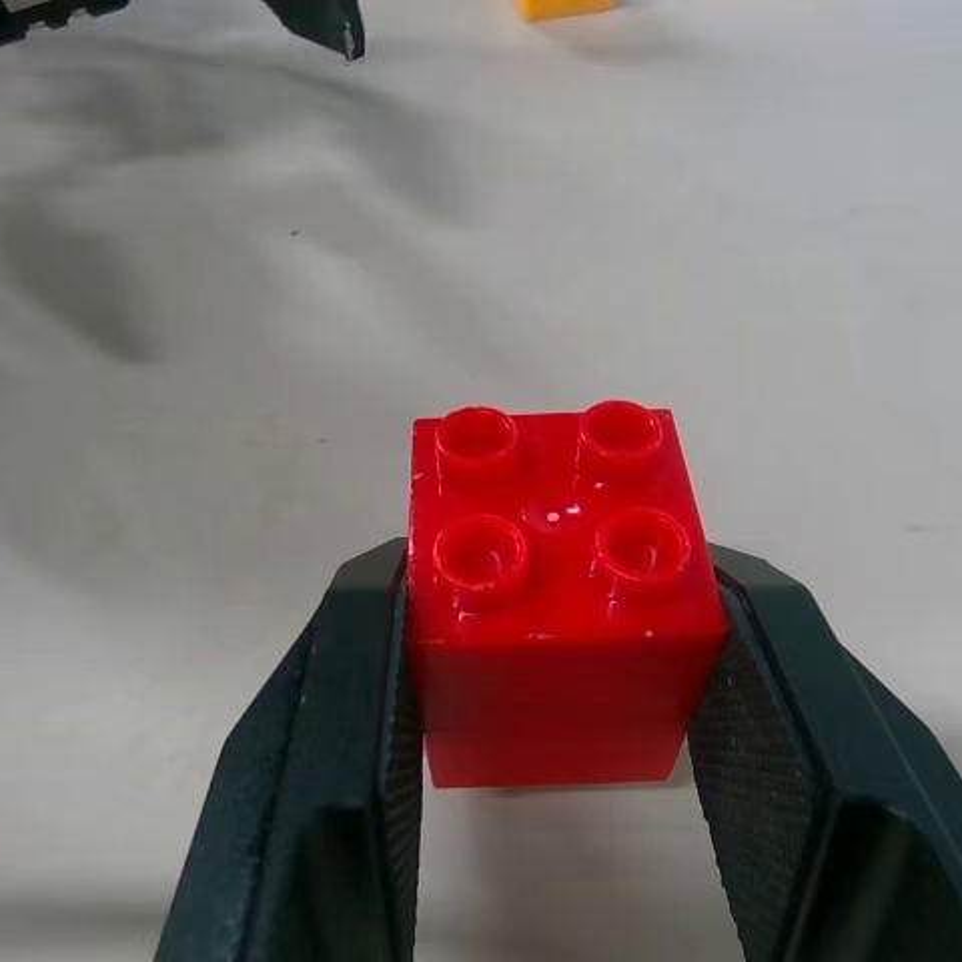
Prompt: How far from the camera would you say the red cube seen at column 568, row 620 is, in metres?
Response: 0.074 m

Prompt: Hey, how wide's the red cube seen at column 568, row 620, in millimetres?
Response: 29 mm

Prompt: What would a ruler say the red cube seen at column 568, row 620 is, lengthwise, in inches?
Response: 1.7 in

